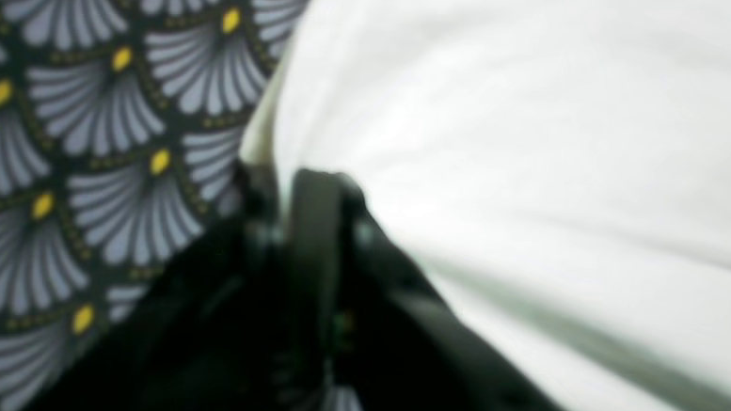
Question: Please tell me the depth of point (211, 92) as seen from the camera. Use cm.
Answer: 12.4

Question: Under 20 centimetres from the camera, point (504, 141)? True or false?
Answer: True

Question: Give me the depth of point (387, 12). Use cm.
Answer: 13.5

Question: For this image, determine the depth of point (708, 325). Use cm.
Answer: 13.5

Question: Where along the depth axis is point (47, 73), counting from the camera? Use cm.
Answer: 11.4

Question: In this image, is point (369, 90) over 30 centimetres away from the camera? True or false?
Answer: False

